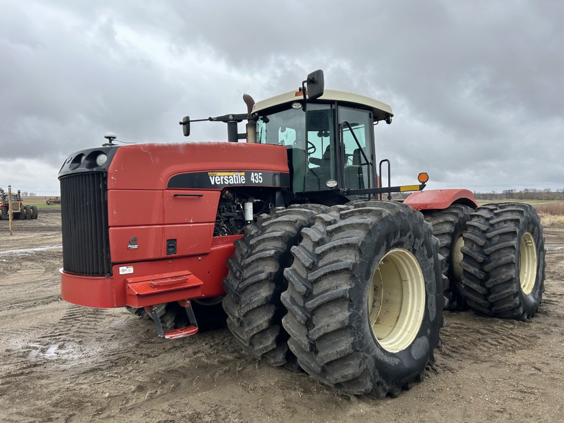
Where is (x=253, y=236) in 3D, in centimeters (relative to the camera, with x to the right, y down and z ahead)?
(-26, 22, 374)

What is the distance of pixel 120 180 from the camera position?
3.32 m

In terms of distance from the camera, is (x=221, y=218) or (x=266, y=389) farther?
(x=221, y=218)

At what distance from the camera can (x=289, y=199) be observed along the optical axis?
4.76 meters

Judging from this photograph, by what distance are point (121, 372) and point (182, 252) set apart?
4.21 ft

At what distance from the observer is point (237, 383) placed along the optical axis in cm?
346

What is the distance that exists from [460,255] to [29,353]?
523cm

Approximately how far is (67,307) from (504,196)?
4067cm

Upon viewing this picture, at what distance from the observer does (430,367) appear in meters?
3.74

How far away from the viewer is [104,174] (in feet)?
10.9

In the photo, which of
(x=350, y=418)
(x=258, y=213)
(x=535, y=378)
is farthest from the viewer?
(x=258, y=213)

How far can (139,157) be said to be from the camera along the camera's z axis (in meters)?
3.42

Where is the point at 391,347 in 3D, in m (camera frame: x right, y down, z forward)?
(0.91, 1.13, 3.38)

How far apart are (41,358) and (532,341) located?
522 centimetres

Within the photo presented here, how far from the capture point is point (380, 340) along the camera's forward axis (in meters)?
3.50

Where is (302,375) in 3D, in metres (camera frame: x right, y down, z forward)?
(0.18, 1.41, 3.53)

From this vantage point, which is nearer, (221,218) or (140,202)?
(140,202)

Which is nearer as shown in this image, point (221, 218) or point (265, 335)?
point (265, 335)

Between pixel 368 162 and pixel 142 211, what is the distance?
3.19 metres

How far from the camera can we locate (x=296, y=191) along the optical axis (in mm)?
4711

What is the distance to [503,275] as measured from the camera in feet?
16.0

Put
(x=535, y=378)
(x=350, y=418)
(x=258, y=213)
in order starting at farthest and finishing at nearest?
(x=258, y=213) > (x=535, y=378) > (x=350, y=418)

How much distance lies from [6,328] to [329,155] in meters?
4.66
